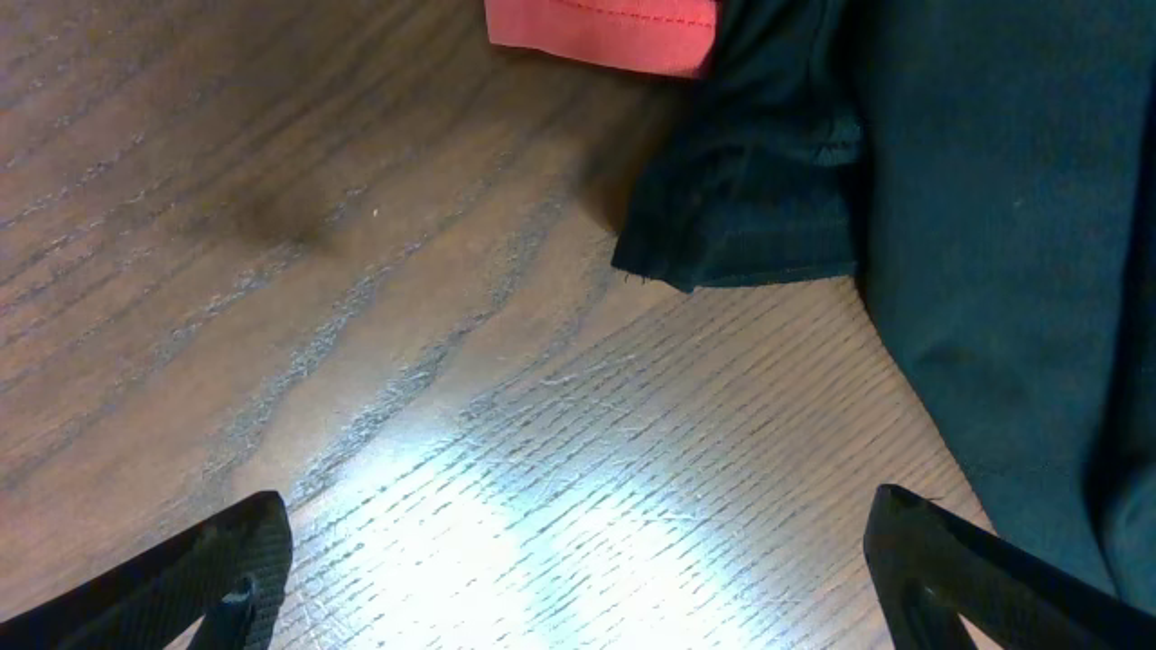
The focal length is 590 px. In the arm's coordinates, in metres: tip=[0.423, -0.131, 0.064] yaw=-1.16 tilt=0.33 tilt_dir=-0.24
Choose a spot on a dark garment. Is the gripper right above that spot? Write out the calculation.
Dark garment: pixel (1001, 83)
Where the gripper would land: (521, 400)
Gap right in the picture ≈ 0.116 m
Gap up in the picture ≈ 0.085 m
Picture right, in the arm's axes = (cos(yaw), sin(yaw)) = (cos(-1.16), sin(-1.16)) = (0.399, -0.917)
Picture up, in the arm's axes = (-sin(yaw), cos(yaw)) = (0.917, 0.399)
Move = gap right · picture right + gap up · picture up = 0.116 · (0.399, -0.917) + 0.085 · (0.917, 0.399) = (0.124, -0.072) m
New position = tip + move = (0.423, -0.131) + (0.124, -0.072) = (0.547, -0.203) m
Length of the move = √(0.124² + (-0.072)²) = 0.143 m
Lined up (within 0.02 m)? 0.143 ≥ 0.02, so no
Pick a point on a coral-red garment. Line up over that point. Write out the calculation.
Coral-red garment: pixel (636, 35)
Where the gripper would land: (521, 400)
Gap right in the picture ≈ 0.027 m
Gap up in the picture ≈ 0.095 m
Picture right, in the arm's axes = (cos(yaw), sin(yaw)) = (cos(-1.16), sin(-1.16)) = (0.399, -0.917)
Picture up, in the arm's axes = (-sin(yaw), cos(yaw)) = (0.917, 0.399)
Move = gap right · picture right + gap up · picture up = 0.027 · (0.399, -0.917) + 0.095 · (0.917, 0.399) = (0.098, 0.013) m
New position = tip + move = (0.423, -0.131) + (0.098, 0.013) = (0.521, -0.118) m
Length of the move = √(0.098² + 0.013²) = 0.099 m
Lined up before moving (within 0.02 m)? 0.099 ≥ 0.02, so no
